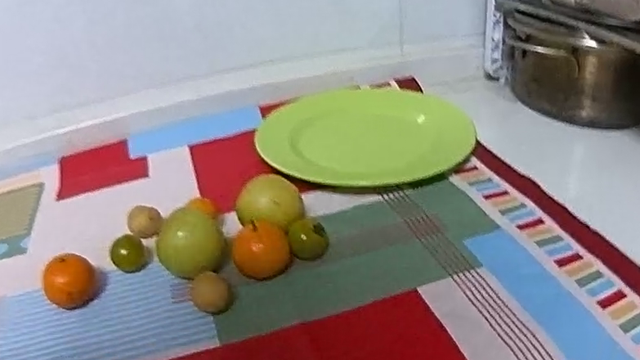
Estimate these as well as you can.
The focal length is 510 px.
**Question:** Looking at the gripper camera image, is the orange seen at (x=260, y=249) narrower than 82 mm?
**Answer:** yes

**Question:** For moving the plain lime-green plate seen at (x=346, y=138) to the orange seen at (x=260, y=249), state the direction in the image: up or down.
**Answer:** down

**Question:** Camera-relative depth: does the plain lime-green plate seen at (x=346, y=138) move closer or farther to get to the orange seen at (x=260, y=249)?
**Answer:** closer

